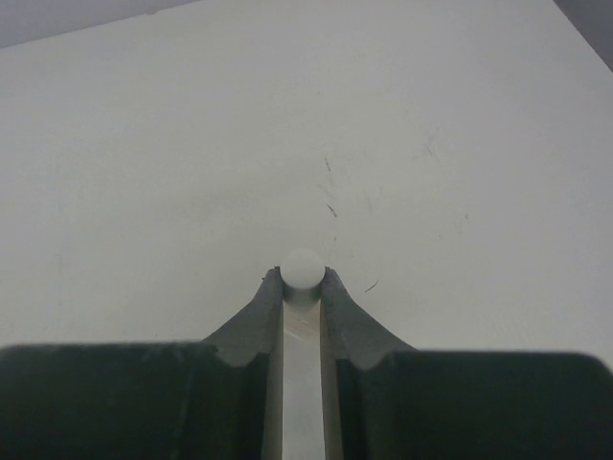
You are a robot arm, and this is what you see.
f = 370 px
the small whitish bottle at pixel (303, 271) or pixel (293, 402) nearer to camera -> The small whitish bottle at pixel (303, 271)
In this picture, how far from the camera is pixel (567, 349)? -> 25.2 cm
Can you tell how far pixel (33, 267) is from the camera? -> 29.4 cm
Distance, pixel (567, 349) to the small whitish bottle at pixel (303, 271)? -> 22.6 cm
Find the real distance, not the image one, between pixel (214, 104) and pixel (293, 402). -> 26.6 cm
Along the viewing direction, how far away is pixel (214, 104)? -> 34.9 cm
